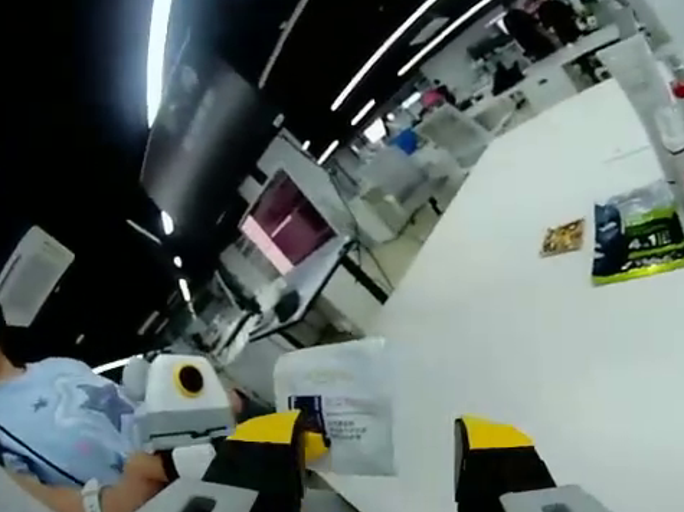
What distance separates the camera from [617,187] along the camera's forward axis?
28.2 cm

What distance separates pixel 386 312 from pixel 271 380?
136.9 centimetres

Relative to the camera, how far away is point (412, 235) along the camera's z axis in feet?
10.771

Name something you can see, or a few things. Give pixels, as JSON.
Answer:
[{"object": "dark label", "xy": [307, 406]}]

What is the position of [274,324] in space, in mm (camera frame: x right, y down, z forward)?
(-151, 149, 650)

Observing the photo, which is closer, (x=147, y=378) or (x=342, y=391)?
(x=342, y=391)

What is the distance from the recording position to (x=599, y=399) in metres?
0.146

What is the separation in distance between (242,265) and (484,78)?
533.1 centimetres

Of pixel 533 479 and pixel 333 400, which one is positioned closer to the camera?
pixel 533 479

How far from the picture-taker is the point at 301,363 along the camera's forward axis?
143mm

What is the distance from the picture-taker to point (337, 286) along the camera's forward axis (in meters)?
2.068

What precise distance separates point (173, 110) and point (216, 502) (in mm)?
844

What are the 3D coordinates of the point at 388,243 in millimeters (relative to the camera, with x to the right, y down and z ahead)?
(566, -152, 3728)

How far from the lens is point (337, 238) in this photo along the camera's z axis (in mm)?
715

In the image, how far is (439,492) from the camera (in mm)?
193

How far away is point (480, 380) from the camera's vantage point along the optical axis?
0.885ft

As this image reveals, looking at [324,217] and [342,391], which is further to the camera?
[324,217]

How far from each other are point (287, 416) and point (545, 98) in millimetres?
2439
